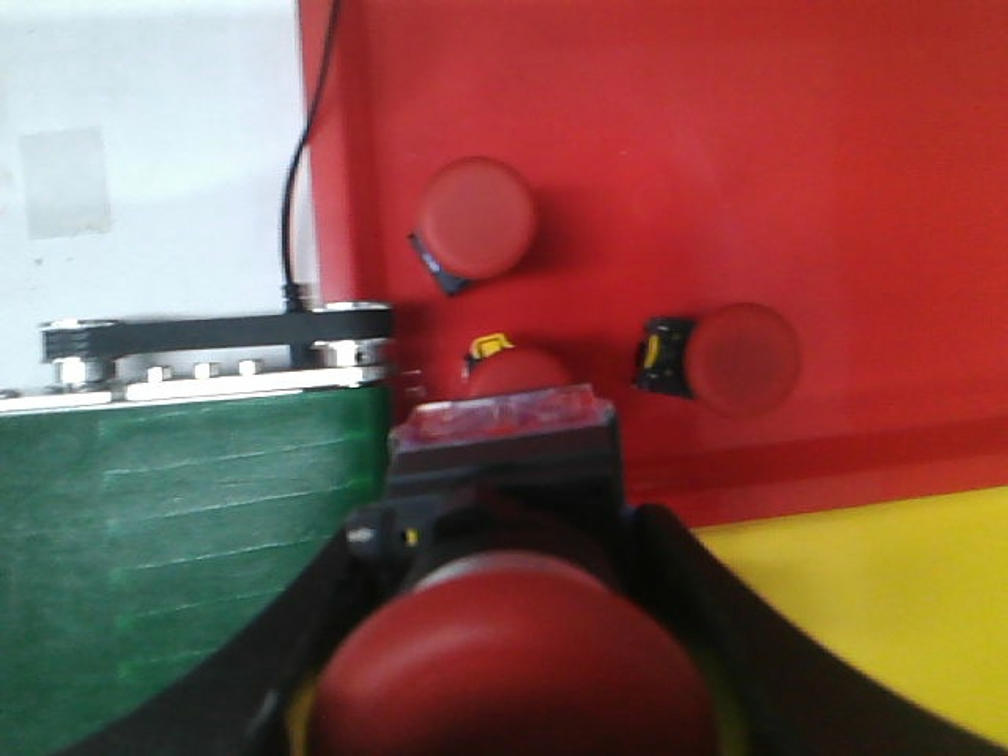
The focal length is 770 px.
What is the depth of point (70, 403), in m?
0.239
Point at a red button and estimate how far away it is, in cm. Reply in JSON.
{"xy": [744, 350], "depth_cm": 25.0}
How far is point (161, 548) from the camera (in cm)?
24.0
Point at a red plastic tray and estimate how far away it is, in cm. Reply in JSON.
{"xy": [793, 156], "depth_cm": 33.3}
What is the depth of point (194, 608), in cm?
24.2
